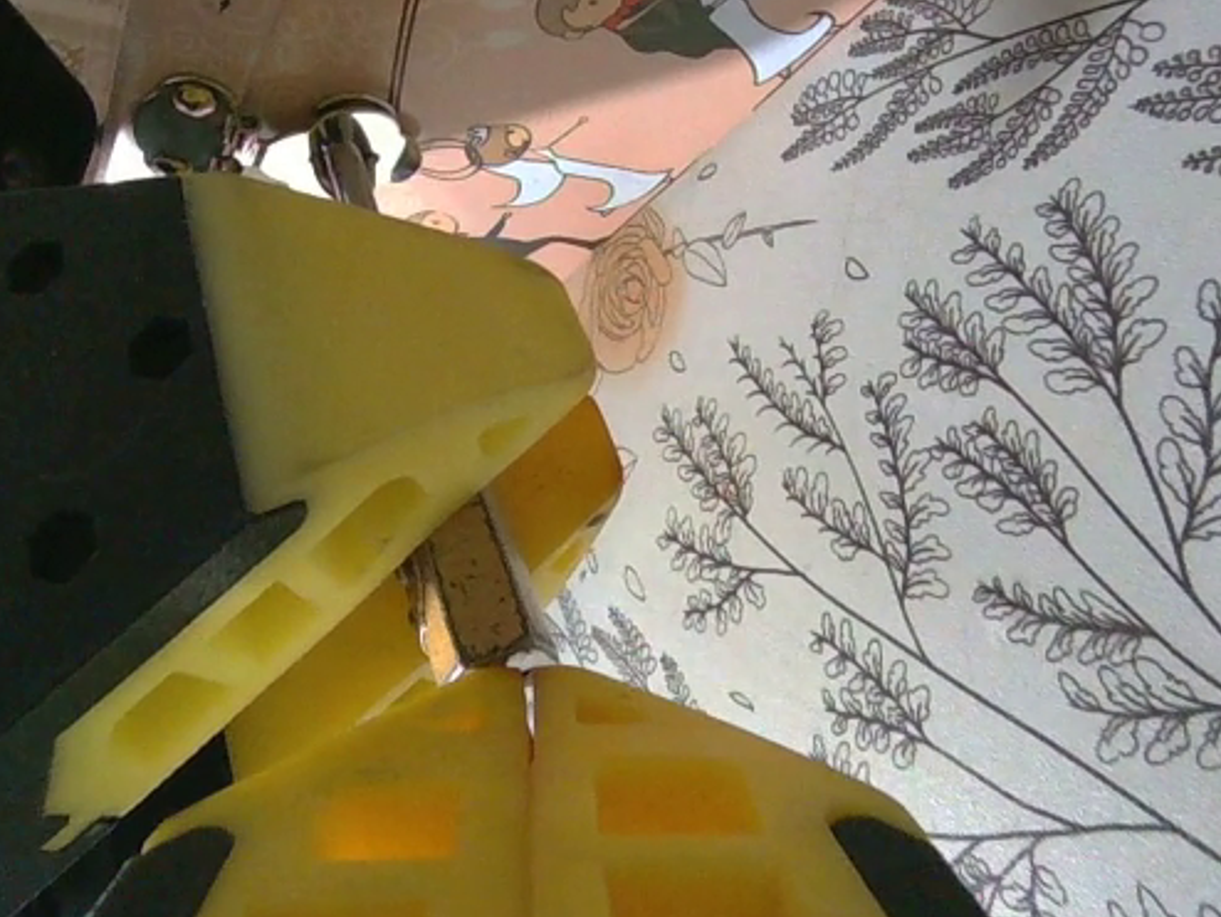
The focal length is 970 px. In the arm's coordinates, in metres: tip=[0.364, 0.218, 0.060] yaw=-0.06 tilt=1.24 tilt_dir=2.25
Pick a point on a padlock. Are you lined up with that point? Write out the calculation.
Padlock: at (473, 599)
Spot straight below the gripper: (528, 713)
Error right in the image ≈ 0.003 m
Error up in the image ≈ 0.010 m
Image right, in the arm's axes = (cos(yaw), sin(yaw)) = (cos(-0.06), sin(-0.06)) = (0.998, -0.060)
Image up, in the arm's axes = (-sin(yaw), cos(yaw)) = (0.060, 0.998)
Move = error right · image right + error up · image up = 0.003 · (0.998, -0.060) + 0.010 · (0.060, 0.998) = (0.004, 0.010) m
Goal = tip + move = (0.364, 0.218) + (0.004, 0.010) = (0.368, 0.228) m
Distance to move = √(0.004² + 0.010²) = 0.011 m
Lined up (within 0.02 m)? 0.011 < 0.02, so yes
